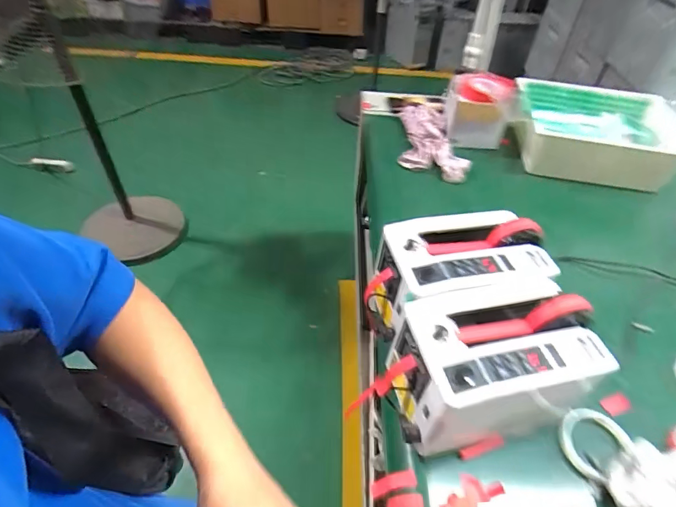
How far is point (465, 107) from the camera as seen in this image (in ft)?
3.20

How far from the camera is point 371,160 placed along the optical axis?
1.22 metres

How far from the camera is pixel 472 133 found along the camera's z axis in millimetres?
980

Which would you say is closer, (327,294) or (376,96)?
(376,96)

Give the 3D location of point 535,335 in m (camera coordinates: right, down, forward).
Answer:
(0.228, 0.095, 0.467)

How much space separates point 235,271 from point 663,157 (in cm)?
141.8

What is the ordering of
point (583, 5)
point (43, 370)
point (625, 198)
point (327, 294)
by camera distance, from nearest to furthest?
point (43, 370)
point (625, 198)
point (327, 294)
point (583, 5)

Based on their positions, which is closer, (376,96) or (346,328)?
(376,96)

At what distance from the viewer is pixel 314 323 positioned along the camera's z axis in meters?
1.47

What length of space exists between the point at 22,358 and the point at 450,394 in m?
0.35

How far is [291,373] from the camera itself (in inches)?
56.01

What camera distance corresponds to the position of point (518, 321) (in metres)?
0.50

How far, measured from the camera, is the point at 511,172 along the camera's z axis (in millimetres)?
971

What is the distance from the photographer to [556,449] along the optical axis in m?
0.51

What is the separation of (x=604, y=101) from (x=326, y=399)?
118.6 centimetres

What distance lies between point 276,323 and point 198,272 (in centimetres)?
43.9

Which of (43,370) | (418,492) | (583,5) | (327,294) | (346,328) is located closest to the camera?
(43,370)

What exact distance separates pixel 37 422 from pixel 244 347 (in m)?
1.28

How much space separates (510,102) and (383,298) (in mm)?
633

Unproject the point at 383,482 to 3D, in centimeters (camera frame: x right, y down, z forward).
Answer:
(5.6, 27.9, 50.1)

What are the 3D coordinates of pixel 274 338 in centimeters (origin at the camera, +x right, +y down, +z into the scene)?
(-22.7, 30.7, 150.2)

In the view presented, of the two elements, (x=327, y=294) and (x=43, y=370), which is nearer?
(x=43, y=370)

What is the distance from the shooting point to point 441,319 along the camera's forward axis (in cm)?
47.3
